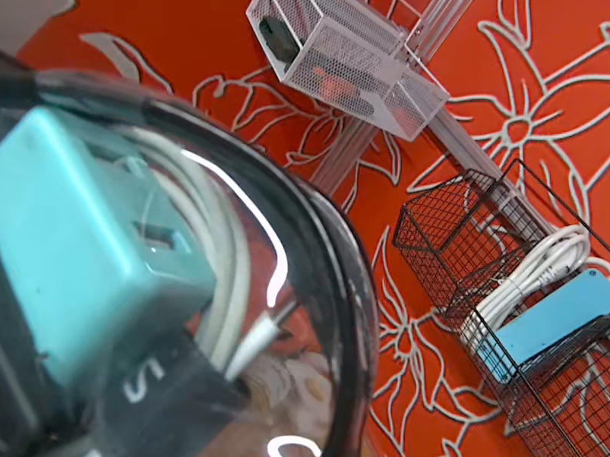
distance from camera to the teal cube adapter seen at (110, 275) (inches): 3.2
the teal cube adapter seen at (110, 275) length estimate (inches): 1.6
